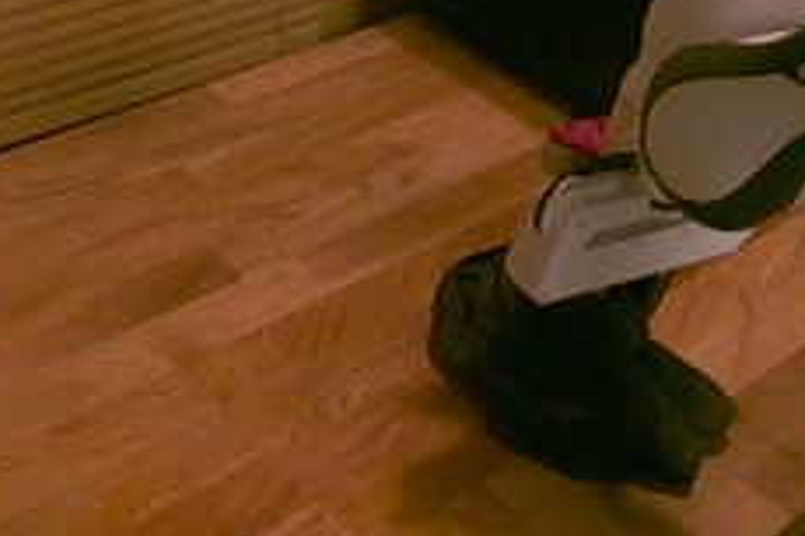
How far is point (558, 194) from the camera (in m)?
0.849
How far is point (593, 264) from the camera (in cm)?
88.3
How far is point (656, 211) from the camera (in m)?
0.880
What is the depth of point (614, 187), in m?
0.868
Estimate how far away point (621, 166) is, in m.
0.862
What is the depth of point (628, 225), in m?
0.883
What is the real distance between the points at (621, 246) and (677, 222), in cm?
5.0
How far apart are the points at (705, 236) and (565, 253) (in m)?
0.130
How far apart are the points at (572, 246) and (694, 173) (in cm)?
15.4
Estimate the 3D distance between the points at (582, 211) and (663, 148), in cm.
12.5
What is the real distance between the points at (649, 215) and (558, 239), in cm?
7.4
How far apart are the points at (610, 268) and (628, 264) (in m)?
0.016
